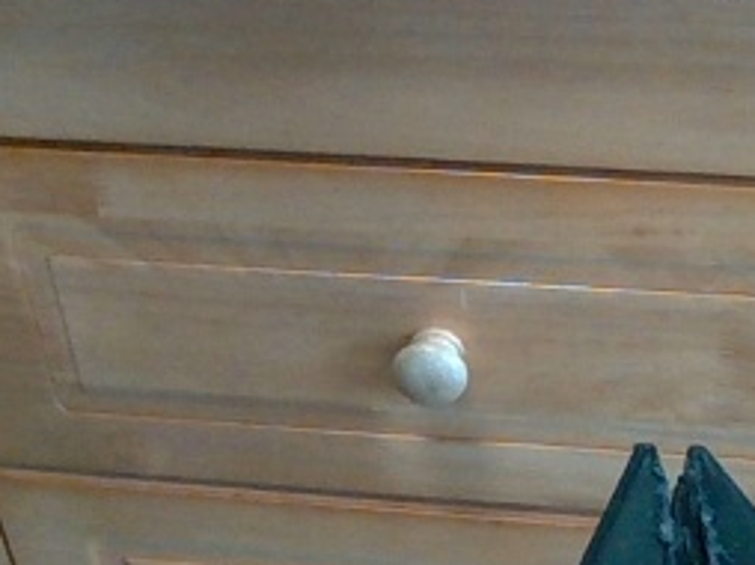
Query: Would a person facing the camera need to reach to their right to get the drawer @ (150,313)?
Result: yes
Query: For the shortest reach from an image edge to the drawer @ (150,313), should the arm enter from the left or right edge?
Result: left
